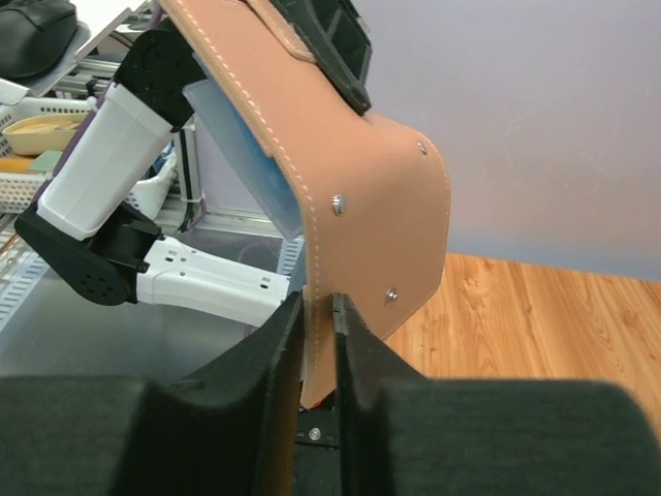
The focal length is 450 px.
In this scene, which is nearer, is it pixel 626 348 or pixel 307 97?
pixel 307 97

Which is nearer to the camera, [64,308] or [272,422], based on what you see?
[272,422]

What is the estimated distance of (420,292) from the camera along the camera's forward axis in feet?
0.659

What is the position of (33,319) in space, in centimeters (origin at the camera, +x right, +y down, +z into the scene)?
(-40.0, 9.6, 60.0)

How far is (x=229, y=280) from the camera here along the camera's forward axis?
47.5cm

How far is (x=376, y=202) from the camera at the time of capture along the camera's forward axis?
0.152 metres

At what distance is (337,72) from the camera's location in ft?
0.546

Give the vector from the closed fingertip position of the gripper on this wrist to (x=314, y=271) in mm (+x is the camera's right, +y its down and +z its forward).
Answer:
(-1, -12, -13)

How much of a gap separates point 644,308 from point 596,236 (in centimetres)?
14.4

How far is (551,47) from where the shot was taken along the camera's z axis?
589mm

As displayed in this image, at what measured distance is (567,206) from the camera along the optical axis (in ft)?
2.463

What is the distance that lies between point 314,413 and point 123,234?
0.300m

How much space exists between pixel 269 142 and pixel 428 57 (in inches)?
22.15

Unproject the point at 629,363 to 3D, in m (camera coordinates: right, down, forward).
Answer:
(0.449, 0.173, 0.655)

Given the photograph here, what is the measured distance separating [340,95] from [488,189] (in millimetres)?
633

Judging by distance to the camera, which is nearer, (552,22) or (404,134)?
(404,134)

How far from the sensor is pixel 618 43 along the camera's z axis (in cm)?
58.0

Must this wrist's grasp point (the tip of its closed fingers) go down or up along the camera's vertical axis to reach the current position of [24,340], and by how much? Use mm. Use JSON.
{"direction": "down", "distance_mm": 101}

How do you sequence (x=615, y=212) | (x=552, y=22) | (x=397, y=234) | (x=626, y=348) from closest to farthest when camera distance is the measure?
(x=397, y=234), (x=552, y=22), (x=626, y=348), (x=615, y=212)

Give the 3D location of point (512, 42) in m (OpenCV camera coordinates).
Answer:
(0.246, -0.277, 0.590)

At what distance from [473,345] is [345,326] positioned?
590mm

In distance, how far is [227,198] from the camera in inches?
31.29

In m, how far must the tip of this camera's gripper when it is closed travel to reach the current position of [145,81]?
0.252

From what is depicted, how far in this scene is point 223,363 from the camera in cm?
8.7

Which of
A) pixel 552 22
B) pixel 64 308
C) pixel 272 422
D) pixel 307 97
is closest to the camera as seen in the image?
pixel 272 422

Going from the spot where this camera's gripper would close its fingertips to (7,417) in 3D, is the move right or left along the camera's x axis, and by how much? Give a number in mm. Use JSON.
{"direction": "left", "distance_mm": 20}

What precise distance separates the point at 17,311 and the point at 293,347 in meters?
0.650
